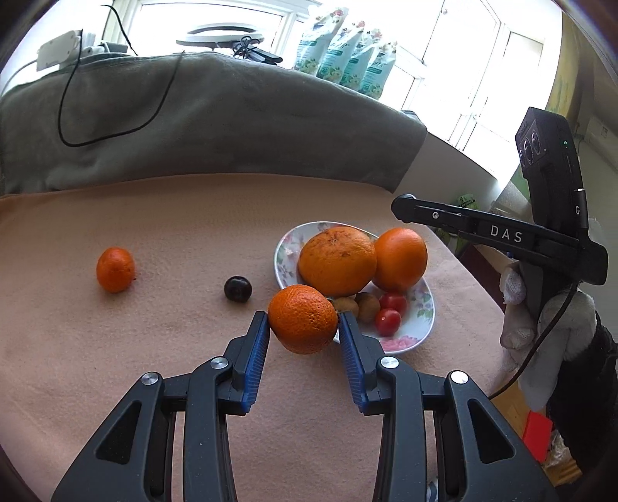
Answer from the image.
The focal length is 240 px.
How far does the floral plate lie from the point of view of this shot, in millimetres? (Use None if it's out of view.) 233 millimeters
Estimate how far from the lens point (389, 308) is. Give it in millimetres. 205 millimeters
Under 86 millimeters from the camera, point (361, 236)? No
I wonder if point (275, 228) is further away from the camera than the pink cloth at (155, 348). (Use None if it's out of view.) Yes
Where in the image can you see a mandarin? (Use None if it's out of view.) (302, 318)
